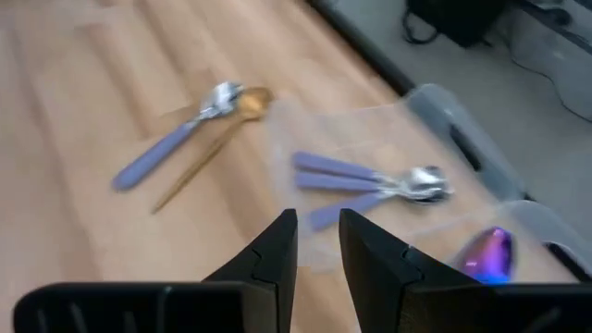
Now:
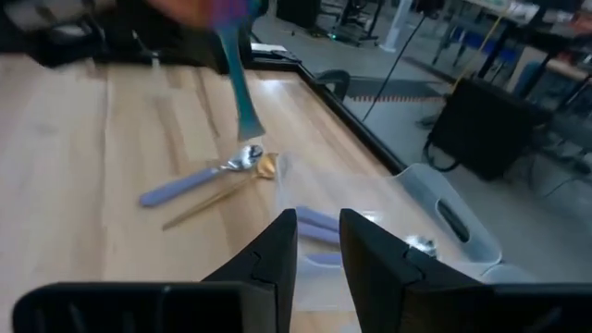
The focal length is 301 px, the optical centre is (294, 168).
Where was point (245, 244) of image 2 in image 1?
[247, 210]
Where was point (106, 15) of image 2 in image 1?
moved
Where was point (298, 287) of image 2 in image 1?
[312, 246]
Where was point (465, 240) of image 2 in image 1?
[479, 167]
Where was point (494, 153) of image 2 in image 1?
[477, 15]
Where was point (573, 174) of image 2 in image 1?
[552, 27]
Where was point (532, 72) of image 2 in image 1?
out of view
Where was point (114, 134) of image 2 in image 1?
[49, 96]
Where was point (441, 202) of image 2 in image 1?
[454, 126]
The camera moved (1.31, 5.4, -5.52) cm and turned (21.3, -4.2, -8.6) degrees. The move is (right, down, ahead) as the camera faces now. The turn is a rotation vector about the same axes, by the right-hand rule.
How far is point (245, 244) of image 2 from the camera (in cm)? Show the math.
Match in image 1: (247, 210)
Lens distortion: small
Corrected for the turn = (247, 210) rotated by (-21.3, 4.2, 8.6) degrees = (249, 328)
Parallax in y = 328 - 244 = 84 px
Pixels from centre = 328 - 168 = 160 px
Depth = (focal length · move down - pixels from centre · move ahead) / parallax = (301 · 5.4 - 160 · (-5.52)) / 84 = (1625.4 - (-883.2)) / 84 = 2508.6 / 84 = 29.9 cm
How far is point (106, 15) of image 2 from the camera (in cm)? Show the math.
Match in image 1: it moved, so can't triangulate
Depth by eye ≈ 15.9 cm
